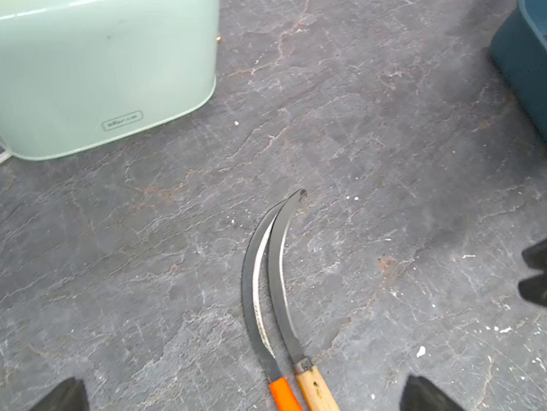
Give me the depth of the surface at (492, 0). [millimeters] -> 564 millimeters
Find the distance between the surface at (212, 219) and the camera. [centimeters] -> 34.5 centimeters
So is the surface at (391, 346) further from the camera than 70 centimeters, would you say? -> no
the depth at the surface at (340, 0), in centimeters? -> 49.6 centimeters
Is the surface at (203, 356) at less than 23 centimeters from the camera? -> no
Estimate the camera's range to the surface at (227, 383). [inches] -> 11.8 inches
